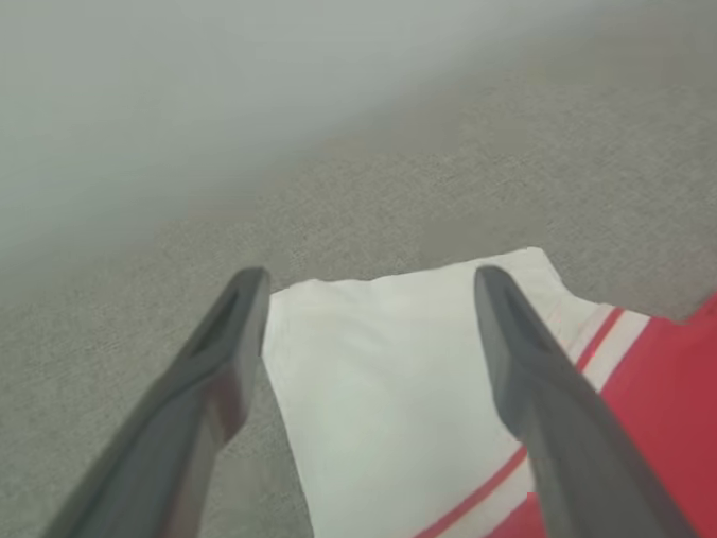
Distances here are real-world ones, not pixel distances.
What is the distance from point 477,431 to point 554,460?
0.449 ft

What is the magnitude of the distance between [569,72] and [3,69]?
1.209 feet

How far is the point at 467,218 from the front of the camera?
268 millimetres

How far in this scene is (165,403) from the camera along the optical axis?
72 mm

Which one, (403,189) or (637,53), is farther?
(637,53)

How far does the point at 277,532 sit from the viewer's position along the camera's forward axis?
0.628 ft

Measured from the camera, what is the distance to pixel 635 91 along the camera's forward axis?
1.031ft

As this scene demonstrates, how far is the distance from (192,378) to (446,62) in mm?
494

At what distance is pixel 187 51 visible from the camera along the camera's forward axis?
378 mm

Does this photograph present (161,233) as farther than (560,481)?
Yes

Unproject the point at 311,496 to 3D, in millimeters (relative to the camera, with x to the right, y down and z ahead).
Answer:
(-17, 84, 197)

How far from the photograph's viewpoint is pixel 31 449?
0.748ft

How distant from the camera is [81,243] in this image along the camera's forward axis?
43.8cm

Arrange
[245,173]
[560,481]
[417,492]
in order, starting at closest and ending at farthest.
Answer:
[560,481], [417,492], [245,173]

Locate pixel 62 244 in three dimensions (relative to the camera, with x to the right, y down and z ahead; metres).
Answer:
(-0.238, -0.020, 0.431)

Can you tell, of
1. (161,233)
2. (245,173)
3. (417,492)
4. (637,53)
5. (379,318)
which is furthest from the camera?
(245,173)

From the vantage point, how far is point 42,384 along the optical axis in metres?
0.249

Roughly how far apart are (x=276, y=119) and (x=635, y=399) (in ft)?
1.183

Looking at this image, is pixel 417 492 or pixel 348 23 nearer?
pixel 417 492

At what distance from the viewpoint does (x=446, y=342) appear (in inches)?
8.85

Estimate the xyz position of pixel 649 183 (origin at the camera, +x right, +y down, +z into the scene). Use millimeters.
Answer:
(155, -46, 264)

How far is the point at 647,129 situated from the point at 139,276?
0.979ft

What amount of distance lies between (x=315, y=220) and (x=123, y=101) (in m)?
0.197
